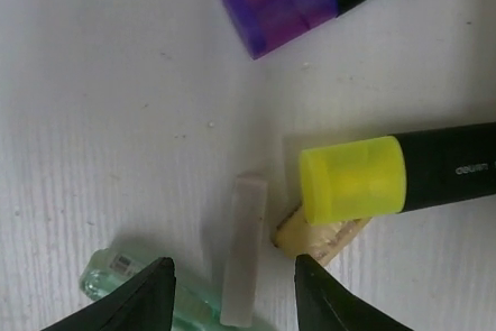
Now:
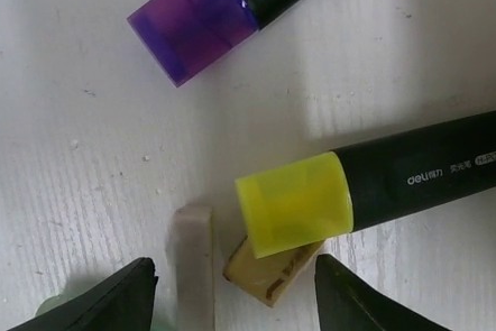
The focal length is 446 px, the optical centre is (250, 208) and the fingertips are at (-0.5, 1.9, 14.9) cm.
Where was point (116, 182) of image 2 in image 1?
[178, 143]
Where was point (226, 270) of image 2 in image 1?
[274, 237]
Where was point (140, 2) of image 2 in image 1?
out of view
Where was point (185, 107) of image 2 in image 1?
[254, 80]
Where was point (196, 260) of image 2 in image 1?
[250, 222]
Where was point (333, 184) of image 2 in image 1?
[392, 165]
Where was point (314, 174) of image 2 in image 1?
[375, 154]
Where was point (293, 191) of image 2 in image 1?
[354, 166]
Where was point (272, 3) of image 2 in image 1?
out of view
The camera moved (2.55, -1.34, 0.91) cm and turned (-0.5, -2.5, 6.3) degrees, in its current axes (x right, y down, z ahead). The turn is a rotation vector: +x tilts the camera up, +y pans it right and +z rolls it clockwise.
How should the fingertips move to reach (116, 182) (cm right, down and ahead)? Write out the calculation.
Match in image 1: (178, 143)
Lens distortion: small
Corrected for the turn = (178, 143) rotated by (0.5, 2.5, -6.3) degrees = (191, 147)
Parallax in x = 191 - 116 = 75 px
Pixels from centre = 191 - 250 = -59 px
Depth = (focal length × move right - pixels from centre × move ahead) / parallax = (446 × 2.55 - (-59) × 0.91) / 75 = (1137.3 - (-53.69)) / 75 = 1190.99 / 75 = 15.9 cm
Right of the camera = (x - centre x) × depth / focal length = (116 - 250) × 15.9 / 446 = -4.8 cm
Down from the camera = (y - centre y) × depth / focal length = (182 - 208) × 15.9 / 446 = -0.9 cm
From the fingertips = (right, down, depth) - fingertips = (-4.8, -0.9, 15.9) - (-0.5, 1.9, 14.9) = (-4.3, -2.8, 1.0) cm
Is that point where the fingertips would close? no
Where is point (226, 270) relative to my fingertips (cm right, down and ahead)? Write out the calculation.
Match in image 1: (274, 237)
Lens distortion: small
Corrected for the turn = (274, 237) rotated by (0.5, 2.5, -6.3) degrees = (296, 229)
Parallax in x = 296 - 226 = 70 px
Pixels from centre = 296 - 250 = 46 px
Depth = (focal length × move right - pixels from centre × move ahead) / parallax = (446 × 2.55 - 46 × 0.91) / 70 = (1137.3 - 41.86) / 70 = 1095.44 / 70 = 15.6 cm
Right of the camera = (x - centre x) × depth / focal length = (226 - 250) × 15.6 / 446 = -0.8 cm
Down from the camera = (y - centre y) × depth / focal length = (270 - 208) × 15.6 / 446 = 2.2 cm
From the fingertips = (right, down, depth) - fingertips = (-0.8, 2.2, 15.6) - (-0.5, 1.9, 14.9) = (-0.3, 0.3, 0.7) cm
Is that point where the fingertips would close? yes
